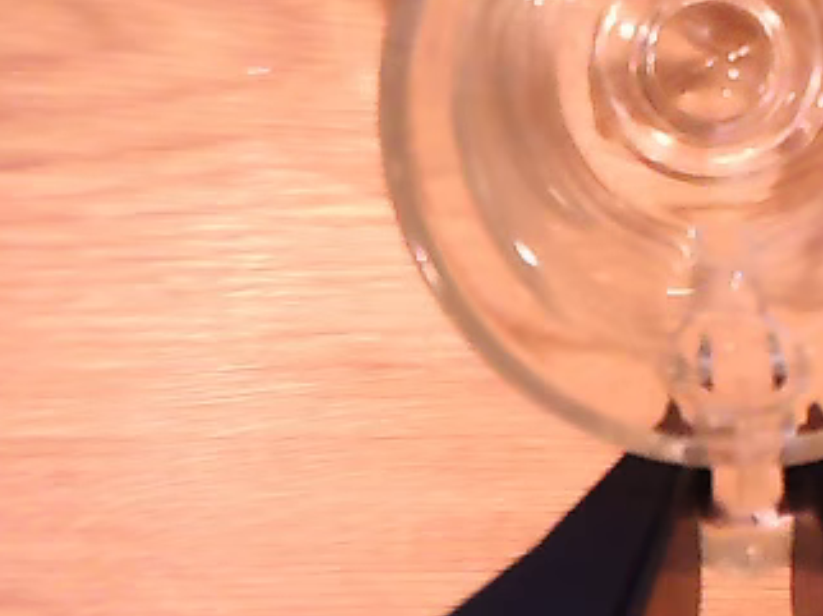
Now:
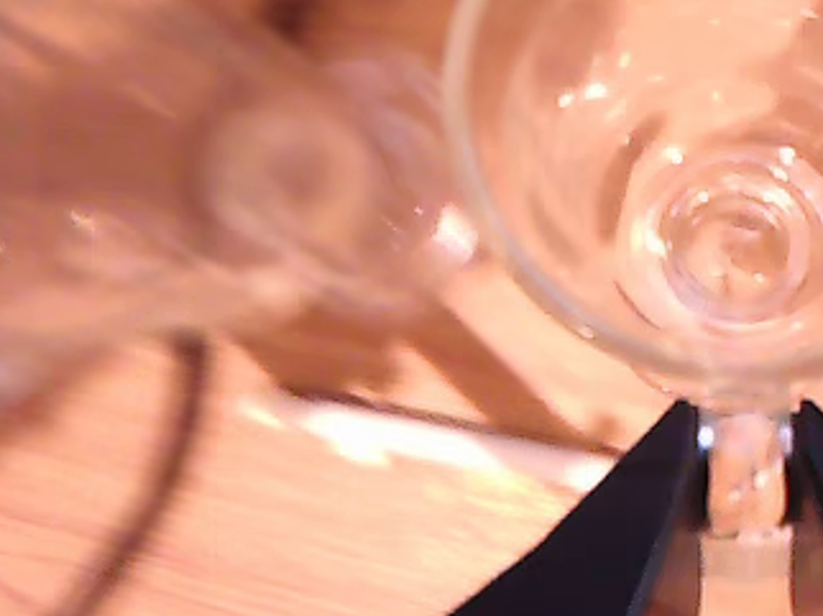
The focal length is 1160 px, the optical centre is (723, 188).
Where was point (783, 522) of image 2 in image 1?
moved
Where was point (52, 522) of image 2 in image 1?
out of view
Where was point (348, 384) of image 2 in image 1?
out of view
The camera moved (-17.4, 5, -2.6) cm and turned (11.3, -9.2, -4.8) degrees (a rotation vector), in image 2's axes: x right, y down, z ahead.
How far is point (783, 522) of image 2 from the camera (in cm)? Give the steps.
Match in image 1: it moved, so can't triangulate
Estimated depth ≈ 11.8 cm
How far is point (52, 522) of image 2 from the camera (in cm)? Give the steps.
Match in image 1: out of view, so can't triangulate
Estimated depth ≈ 26.9 cm
